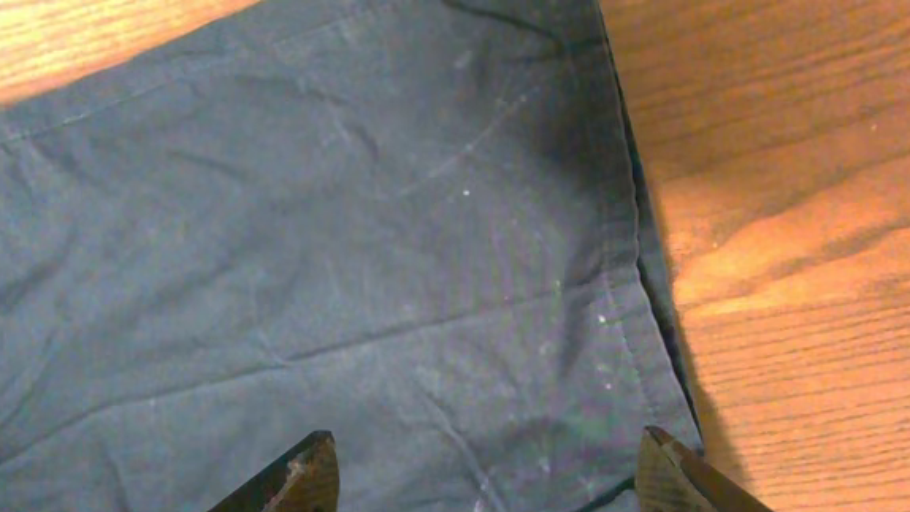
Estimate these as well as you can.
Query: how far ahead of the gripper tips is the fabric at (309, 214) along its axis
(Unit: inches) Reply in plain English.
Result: In the gripper's forward direction, the gap from the tips to the fabric at (309, 214) measures 5.8 inches.
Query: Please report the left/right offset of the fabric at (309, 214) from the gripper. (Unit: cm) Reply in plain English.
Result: The side offset from the fingertips to the fabric at (309, 214) works out to 7.8 centimeters to the left.
